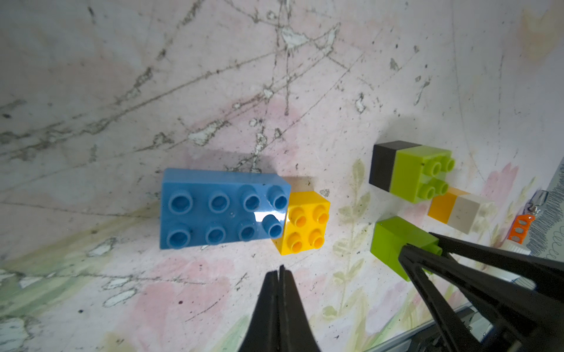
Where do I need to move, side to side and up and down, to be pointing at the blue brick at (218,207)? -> To point right at the blue brick at (218,207), I need to shift 2.8 centimetres to the left and 3.2 centimetres up.
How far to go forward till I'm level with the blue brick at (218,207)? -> Along the gripper's pointing direction, the blue brick at (218,207) lies ahead of the fingertips by 1.4 centimetres.
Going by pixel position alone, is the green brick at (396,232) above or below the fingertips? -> In the picture, the green brick at (396,232) is above the fingertips.
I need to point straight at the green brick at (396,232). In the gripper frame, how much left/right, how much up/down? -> To line the gripper up with the green brick at (396,232) in its own frame, it should move 10.3 centimetres to the right and 3.4 centimetres down.
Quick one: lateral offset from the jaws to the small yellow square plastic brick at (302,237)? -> The lateral shift required before the jaws line up with the small yellow square plastic brick at (302,237) is 1.5 centimetres to the right.
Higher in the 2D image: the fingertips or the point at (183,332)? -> In the 2D image, the fingertips appear higher than the point at (183,332).
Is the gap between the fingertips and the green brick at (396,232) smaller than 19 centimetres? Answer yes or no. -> yes
